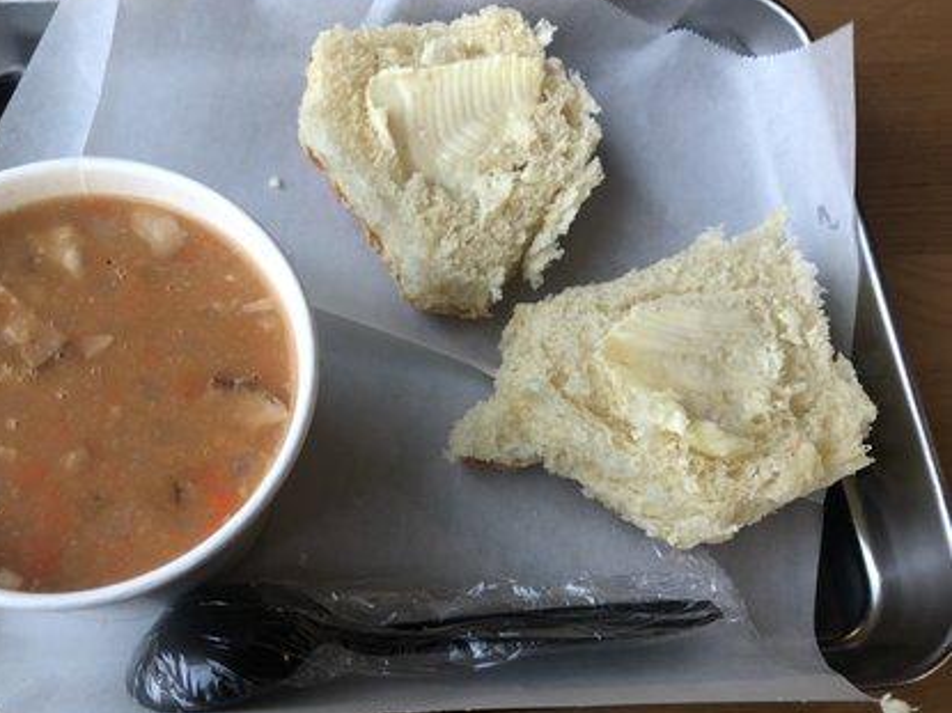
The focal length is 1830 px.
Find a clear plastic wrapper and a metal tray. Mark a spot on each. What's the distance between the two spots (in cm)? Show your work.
Clear plastic wrapper: at (400, 633), depth ≈ 47.3 cm
Metal tray: at (865, 514), depth ≈ 51.4 cm
Offset in the image plane ≈ 13.5 cm
Depth offset = 51.4 - 47.3 = 4.1 cm
Distance = √(offset in the image plane² + depth offset²) = √(13.5² + 4.1²) = 14.1 cm
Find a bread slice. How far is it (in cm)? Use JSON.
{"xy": [680, 388], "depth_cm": 49.1}
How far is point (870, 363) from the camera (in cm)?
52.4
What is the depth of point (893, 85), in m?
0.583
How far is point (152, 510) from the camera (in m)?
0.445
